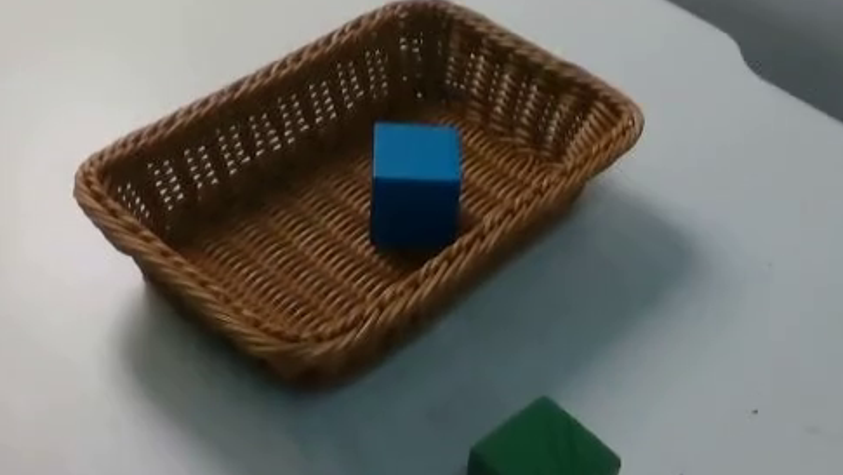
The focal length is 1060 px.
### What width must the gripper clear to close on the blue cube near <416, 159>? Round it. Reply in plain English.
I'd put it at 5 cm.

